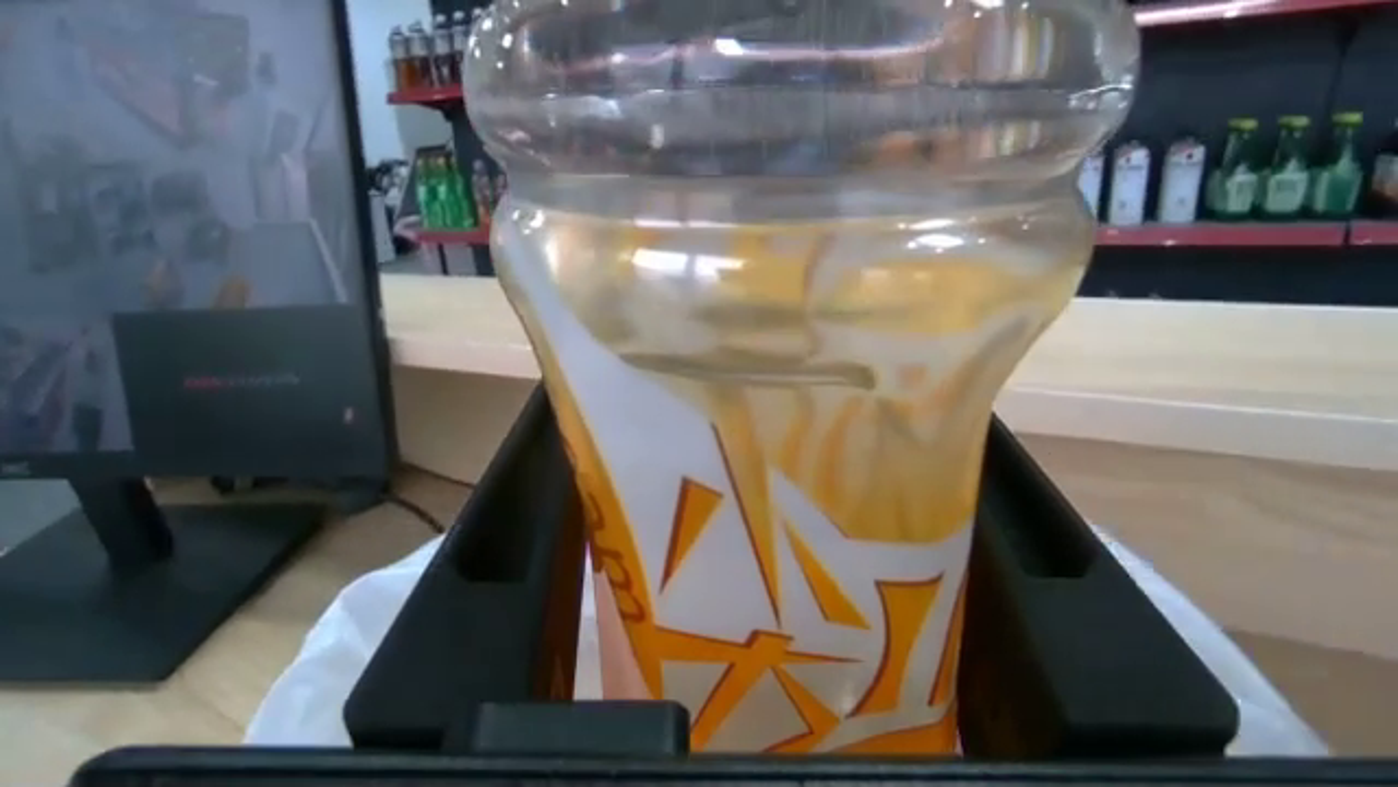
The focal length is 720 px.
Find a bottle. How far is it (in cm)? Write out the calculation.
Location: (1230, 197)
Edges: (1231, 121), (1231, 219)
Span in the image = 219 - 121 = 98 px
Actual span: about 20.0 cm
Depth = focal length * actual span / span in the image = 720 * 20.0 / 98 = 146.9 cm
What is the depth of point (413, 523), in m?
0.561
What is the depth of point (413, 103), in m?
1.864
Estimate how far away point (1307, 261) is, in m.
1.433
